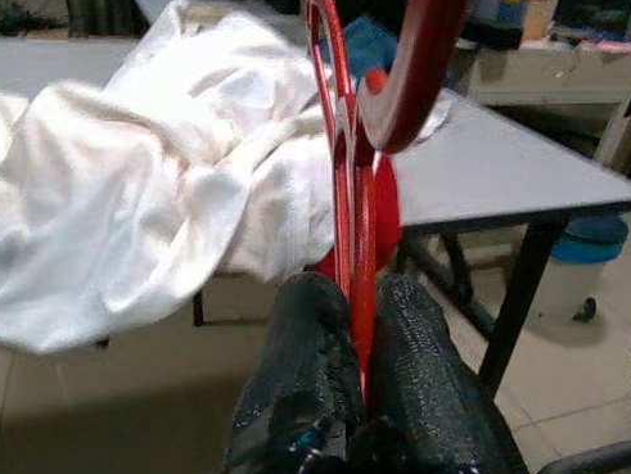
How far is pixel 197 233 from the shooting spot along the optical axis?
0.332 meters

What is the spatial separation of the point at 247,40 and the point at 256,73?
0.153ft

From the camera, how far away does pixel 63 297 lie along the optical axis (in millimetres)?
317

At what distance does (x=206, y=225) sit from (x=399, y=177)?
0.237 m

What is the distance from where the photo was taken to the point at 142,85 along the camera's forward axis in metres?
0.423

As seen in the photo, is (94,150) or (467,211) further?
(467,211)

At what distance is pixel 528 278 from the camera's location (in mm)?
641

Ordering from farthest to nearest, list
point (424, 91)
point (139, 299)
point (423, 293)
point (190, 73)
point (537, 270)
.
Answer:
point (537, 270), point (190, 73), point (139, 299), point (423, 293), point (424, 91)

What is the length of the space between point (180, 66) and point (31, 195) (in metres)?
0.170

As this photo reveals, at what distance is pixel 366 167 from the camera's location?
0.088 m

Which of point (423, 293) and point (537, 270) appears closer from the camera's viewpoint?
point (423, 293)

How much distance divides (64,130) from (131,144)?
42 mm

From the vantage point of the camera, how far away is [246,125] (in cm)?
40.9

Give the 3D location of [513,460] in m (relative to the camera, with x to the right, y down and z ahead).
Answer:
(0.023, 0.026, 0.061)

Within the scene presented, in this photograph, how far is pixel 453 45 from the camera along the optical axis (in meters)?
0.055

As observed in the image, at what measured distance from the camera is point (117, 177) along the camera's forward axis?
0.340 metres

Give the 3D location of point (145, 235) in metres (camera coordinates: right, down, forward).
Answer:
(-0.105, -0.001, 0.319)

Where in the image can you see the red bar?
[343, 174]
